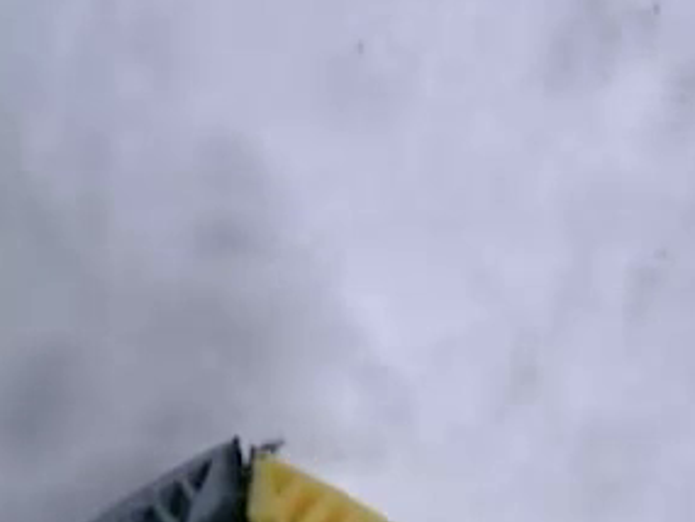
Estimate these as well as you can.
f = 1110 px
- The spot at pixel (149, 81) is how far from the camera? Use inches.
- 5.1 in.
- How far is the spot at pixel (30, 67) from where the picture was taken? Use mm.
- 129 mm.
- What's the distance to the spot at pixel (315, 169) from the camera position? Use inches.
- 5.1 in.
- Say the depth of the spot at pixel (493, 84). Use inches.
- 5.0 in.
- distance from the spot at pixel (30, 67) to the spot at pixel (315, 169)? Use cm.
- 3.6 cm.
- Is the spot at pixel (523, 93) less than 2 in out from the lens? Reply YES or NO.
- NO.
